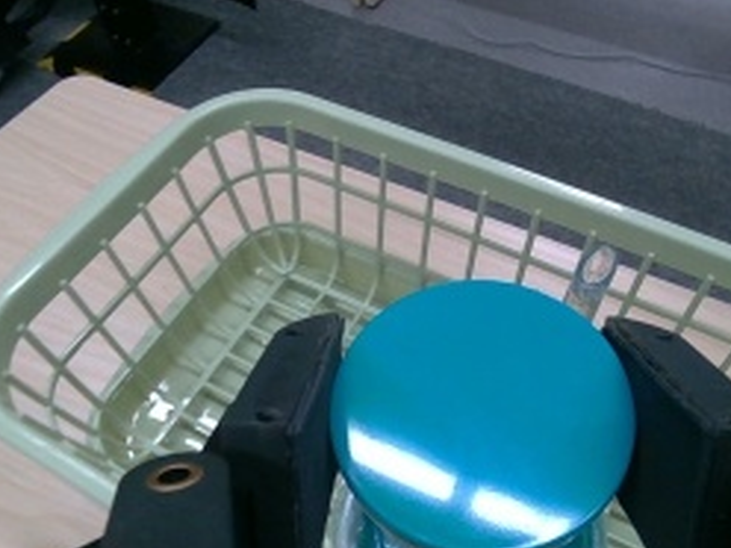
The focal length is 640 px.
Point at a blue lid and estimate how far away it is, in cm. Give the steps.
Location: (478, 405)
Endpoints: (331, 419), (632, 419)
Span in pixels = 632 - 331 = 301 px
Physical span ≈ 3.8 cm
Depth = focal length · physical span / span in pixels = 640 · 3.8 / 301 = 8.1 cm
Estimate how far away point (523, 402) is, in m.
0.081
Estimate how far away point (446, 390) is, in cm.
8.2
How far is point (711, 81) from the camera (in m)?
1.571
